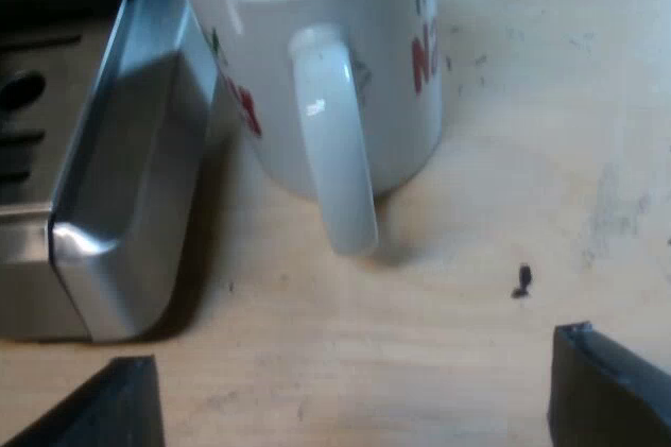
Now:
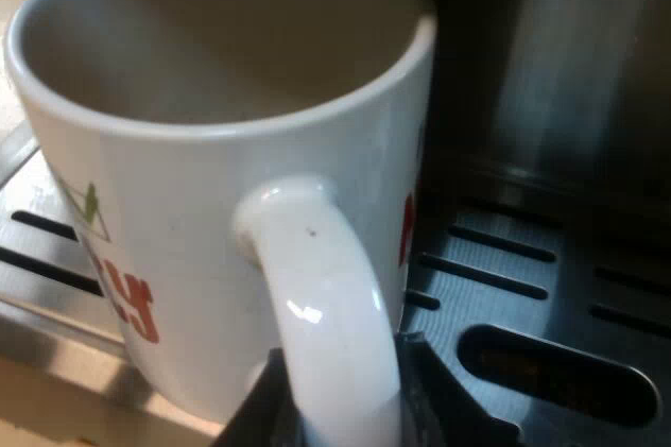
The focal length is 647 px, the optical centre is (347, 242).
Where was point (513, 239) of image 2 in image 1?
out of view
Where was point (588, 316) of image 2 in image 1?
out of view
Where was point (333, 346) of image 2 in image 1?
moved
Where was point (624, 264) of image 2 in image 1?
out of view
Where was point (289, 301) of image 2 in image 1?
moved
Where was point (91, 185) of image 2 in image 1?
moved
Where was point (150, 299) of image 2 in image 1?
moved
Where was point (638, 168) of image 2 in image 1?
out of view
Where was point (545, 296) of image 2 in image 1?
out of view
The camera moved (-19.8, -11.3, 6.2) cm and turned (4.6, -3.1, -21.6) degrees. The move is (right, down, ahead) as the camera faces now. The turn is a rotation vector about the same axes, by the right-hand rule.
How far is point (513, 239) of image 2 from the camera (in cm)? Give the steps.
In image 1: out of view, so can't triangulate
Estimated depth ≈ 21.8 cm
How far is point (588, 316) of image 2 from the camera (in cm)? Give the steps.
In image 1: out of view, so can't triangulate
Estimated depth ≈ 19.8 cm
